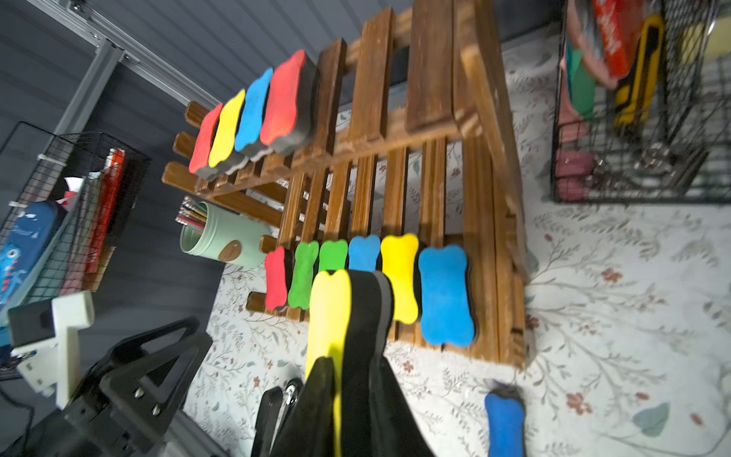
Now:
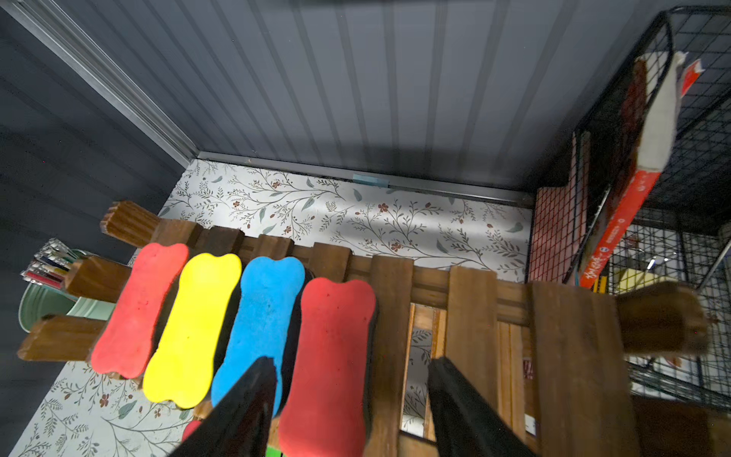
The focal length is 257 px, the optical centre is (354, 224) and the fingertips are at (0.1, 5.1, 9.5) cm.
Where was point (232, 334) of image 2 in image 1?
[242, 118]
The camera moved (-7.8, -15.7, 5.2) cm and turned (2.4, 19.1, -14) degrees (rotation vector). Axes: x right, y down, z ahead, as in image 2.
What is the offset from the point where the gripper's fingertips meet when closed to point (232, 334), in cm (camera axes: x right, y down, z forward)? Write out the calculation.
In image 1: (242, 118)
Lens distortion: small
Without the rotation = (242, 118) rotated by (-2.4, -19.1, 14) degrees = (160, 69)
Parallax in y = 69 − 334 = -265 px
Pixels from centre = 69 − 224 = -155 px
Depth = (focal length × move down − pixels from centre × move ahead) ÷ parallax = (257 × (-15.7) − (-155) × 5.2) ÷ (-265) = (-4034.9 − (-806)) ÷ (-265) = -3228.9 ÷ (-265) = 12.2 cm
Right of the camera ≈ -5.8 cm
Down from the camera ≈ 4.9 cm
From the fingertips = (right, down, depth) − fingertips = (-5.8, 4.9, 12.2) − (0.1, 5.1, 9.5) = (-5.9, -0.2, 2.7) cm
Between the fingers? no
